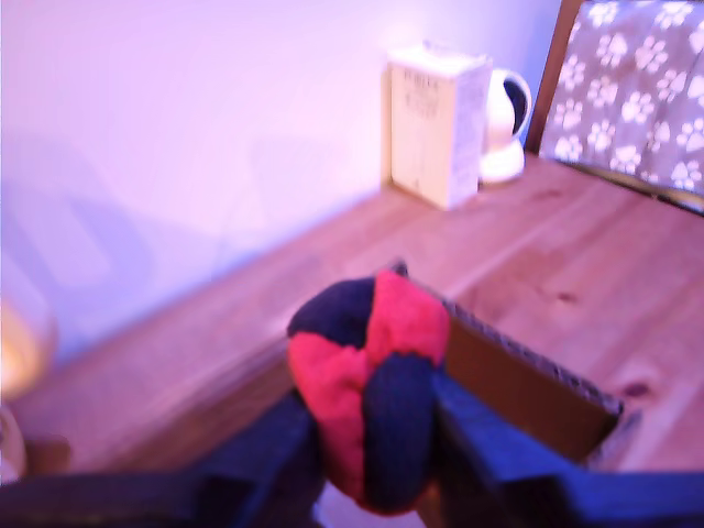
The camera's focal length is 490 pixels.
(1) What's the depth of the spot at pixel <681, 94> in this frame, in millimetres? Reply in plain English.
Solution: Approximately 515 millimetres.
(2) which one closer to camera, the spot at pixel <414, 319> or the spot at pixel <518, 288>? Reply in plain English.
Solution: I'd say the spot at pixel <414, 319>.
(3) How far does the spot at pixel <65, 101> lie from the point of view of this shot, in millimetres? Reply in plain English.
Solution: Estimated at 338 millimetres.
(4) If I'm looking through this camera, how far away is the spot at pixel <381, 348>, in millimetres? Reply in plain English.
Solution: It's 99 millimetres away.
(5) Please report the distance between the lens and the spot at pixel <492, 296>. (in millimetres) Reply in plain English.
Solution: 449 millimetres or so.
